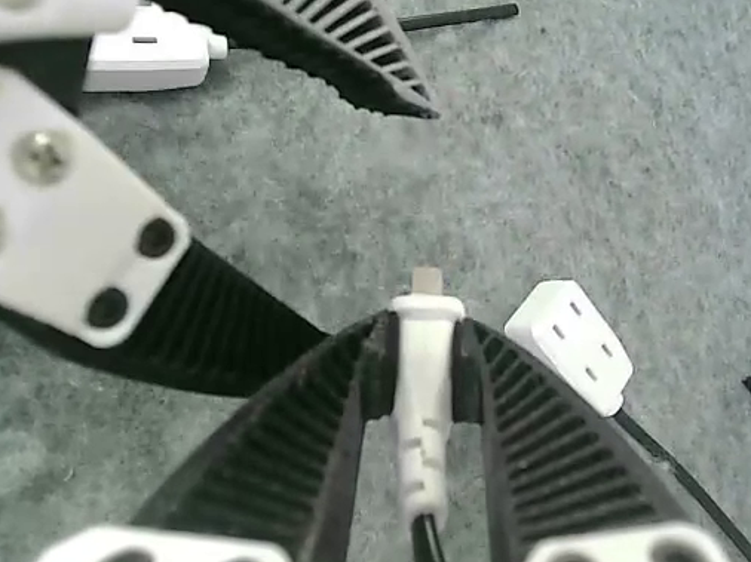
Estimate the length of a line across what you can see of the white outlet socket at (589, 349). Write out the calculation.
Real size ~ 5.1 cm
Endpoints: (527, 298), (628, 381)
Size in pixels = sqrt((628 - 527)**2 + (381 - 298)**2) = 131 px
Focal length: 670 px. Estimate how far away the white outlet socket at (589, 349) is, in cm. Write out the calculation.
Distance from the camera = focal length * real size / size in pixels = 670 * 5.1 / 131 = 26.1 cm
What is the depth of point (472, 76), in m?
0.281
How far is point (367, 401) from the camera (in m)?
0.109
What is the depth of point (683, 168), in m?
0.328
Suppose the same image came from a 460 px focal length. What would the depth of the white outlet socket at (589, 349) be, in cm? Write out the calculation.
Distance from the camera = focal length * real size / size in pixels = 460 * 5.1 / 131 = 17.9 cm
